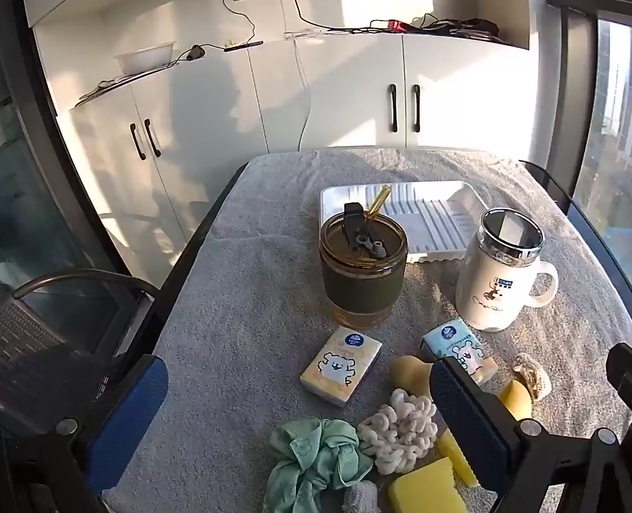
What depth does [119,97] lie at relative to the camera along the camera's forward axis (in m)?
0.750

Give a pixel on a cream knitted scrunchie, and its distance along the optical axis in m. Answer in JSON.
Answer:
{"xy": [398, 429], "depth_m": 0.240}

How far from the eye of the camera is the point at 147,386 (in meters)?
0.087

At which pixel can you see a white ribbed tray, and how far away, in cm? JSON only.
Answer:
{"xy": [434, 220], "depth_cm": 49.7}

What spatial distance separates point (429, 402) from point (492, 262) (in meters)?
0.146

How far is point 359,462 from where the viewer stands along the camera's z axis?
22.3 centimetres

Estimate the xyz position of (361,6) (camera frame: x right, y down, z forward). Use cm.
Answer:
(17.5, -88.1, 85.8)

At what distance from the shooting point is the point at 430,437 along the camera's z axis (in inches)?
9.05

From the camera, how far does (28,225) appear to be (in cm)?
96.5

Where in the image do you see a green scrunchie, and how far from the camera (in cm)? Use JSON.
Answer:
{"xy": [313, 470], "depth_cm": 21.2}

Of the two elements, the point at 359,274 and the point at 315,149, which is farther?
the point at 315,149

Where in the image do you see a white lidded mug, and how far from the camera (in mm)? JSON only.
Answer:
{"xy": [501, 274], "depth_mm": 277}

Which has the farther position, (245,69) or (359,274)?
(245,69)

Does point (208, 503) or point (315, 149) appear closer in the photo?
point (208, 503)

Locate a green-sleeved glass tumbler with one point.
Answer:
(362, 274)

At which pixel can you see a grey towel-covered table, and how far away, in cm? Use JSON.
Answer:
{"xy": [208, 352], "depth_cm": 34.9}

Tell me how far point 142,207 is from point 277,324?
921 mm

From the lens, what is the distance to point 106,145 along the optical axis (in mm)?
860

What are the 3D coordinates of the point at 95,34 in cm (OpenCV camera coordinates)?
(-89.3, -94.5, 83.5)

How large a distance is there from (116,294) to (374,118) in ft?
4.187

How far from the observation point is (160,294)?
0.442m

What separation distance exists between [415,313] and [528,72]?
0.765 m

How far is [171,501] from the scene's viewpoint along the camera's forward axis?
0.211 metres
